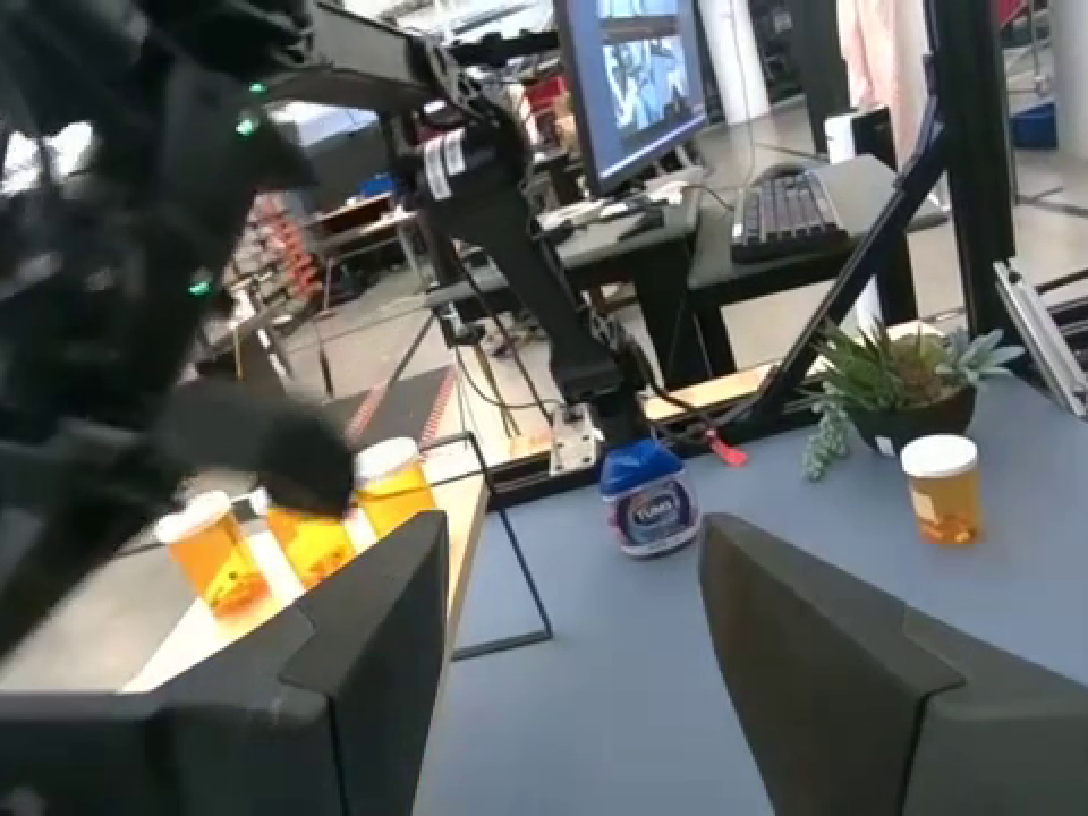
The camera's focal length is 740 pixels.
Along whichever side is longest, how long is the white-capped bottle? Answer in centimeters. 7.3
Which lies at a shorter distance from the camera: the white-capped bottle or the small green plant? white-capped bottle
